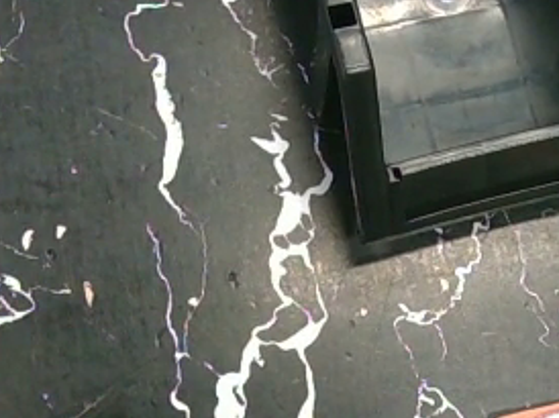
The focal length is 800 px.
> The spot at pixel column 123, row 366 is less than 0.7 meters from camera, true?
yep
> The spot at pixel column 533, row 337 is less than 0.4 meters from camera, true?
yep
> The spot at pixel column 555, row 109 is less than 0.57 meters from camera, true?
yep
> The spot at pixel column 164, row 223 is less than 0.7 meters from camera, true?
yep
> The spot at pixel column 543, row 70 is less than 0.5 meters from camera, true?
yep
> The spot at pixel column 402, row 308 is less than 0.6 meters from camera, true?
yep
